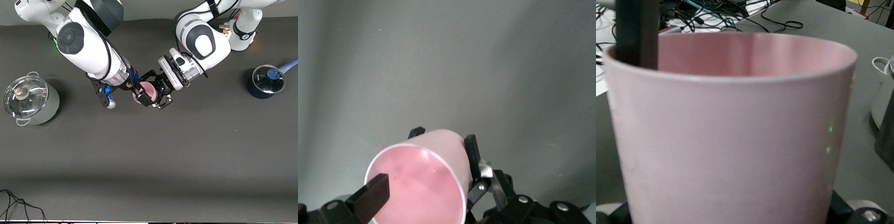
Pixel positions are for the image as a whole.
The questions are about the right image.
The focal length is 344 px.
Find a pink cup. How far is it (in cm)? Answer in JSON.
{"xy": [730, 149], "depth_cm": 7.7}
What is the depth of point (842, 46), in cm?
11.1
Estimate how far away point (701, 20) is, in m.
1.015
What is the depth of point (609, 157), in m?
0.563
